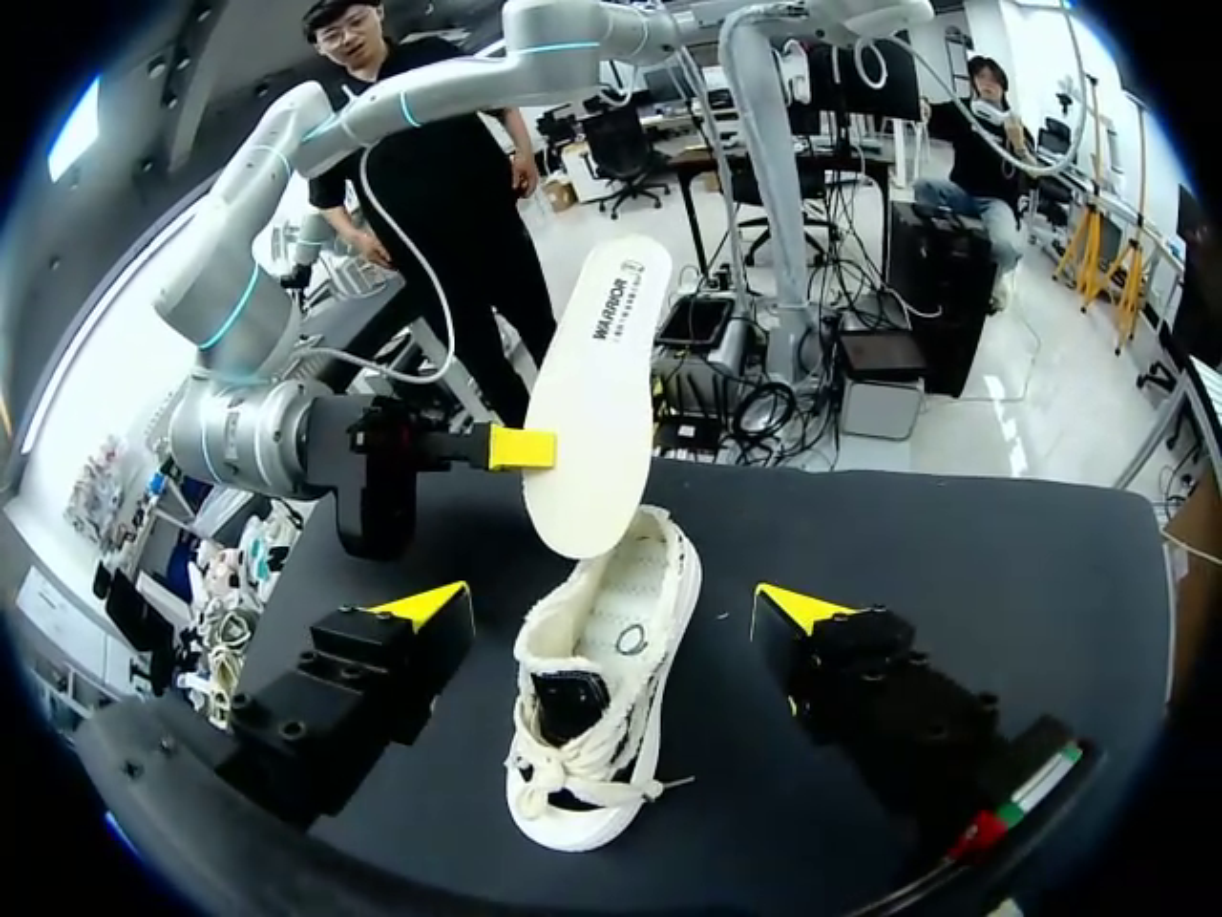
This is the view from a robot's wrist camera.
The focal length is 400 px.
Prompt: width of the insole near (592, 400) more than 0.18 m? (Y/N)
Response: N

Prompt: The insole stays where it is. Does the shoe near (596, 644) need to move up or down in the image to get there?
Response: up

